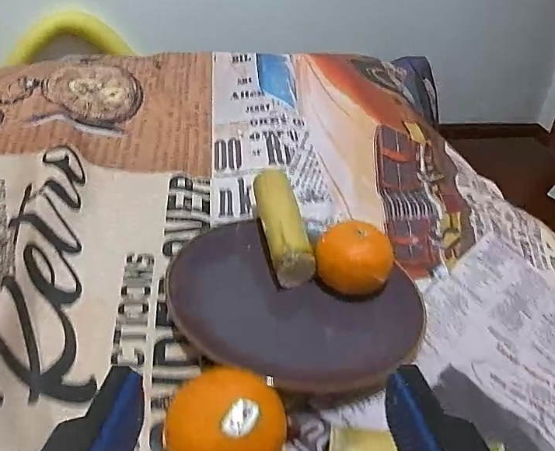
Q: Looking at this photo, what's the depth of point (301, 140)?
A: 546 millimeters
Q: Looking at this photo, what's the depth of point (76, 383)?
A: 277 millimeters
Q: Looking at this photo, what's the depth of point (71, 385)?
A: 275 millimeters
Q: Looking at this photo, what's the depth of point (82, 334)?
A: 307 millimeters
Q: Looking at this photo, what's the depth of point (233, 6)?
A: 1308 millimeters
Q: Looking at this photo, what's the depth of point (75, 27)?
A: 1139 millimeters
